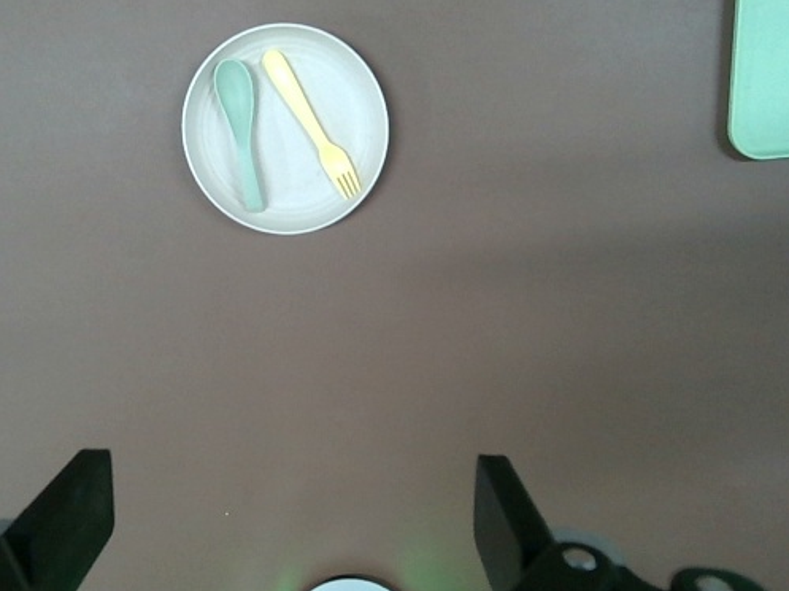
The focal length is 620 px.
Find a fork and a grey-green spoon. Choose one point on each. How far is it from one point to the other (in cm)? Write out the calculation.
Fork: at (337, 164), depth ~ 61.0 cm
Grey-green spoon: at (235, 88), depth ~ 59.7 cm
Difference across the image ~ 12.2 cm
Depth difference = 61.0 - 59.7 = 1.3 cm
Total distance = sqrt(difference across the image**2 + depth difference**2) = sqrt(12.2**2 + 1.3**2) = 12.3 cm
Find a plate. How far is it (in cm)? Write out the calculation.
Position in the image: (337, 80)
Opposite edges: (285, 24), (285, 234)
Size in pixels = 234 - 24 = 210 px
Actual size ~ 20.3 cm
Distance from the camera = focal length * actual size / size in pixels = 620 * 20.3 / 210 = 59.9 cm
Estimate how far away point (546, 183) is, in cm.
61.8
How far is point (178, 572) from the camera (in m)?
0.73
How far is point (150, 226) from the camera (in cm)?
64.0
